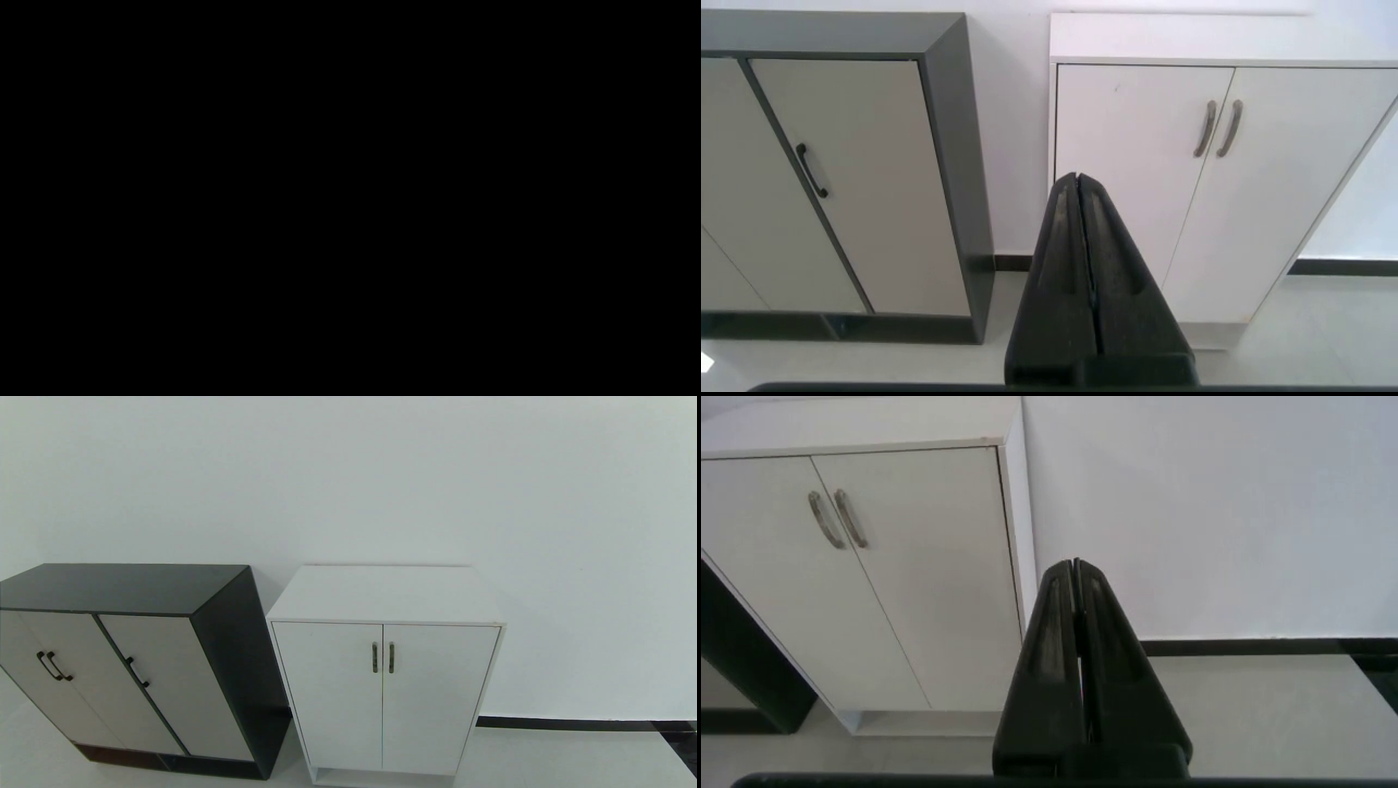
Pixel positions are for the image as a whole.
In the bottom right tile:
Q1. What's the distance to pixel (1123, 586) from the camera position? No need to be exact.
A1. Approximately 101 cm

